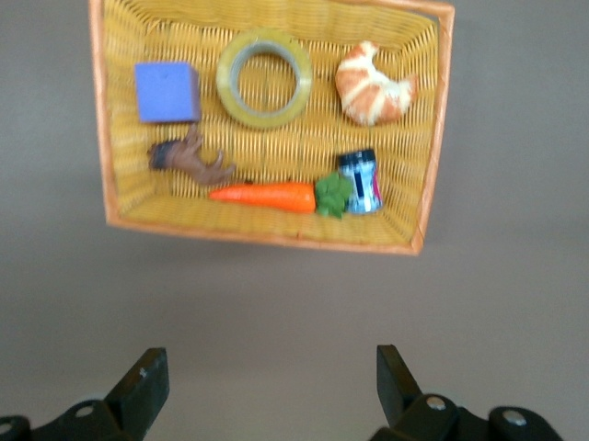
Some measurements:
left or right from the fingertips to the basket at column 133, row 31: left
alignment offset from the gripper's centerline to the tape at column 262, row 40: left by 25 millimeters, up by 235 millimeters
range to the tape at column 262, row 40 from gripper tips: 355 millimeters
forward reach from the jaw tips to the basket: 288 millimeters
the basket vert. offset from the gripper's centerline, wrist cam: up by 255 millimeters
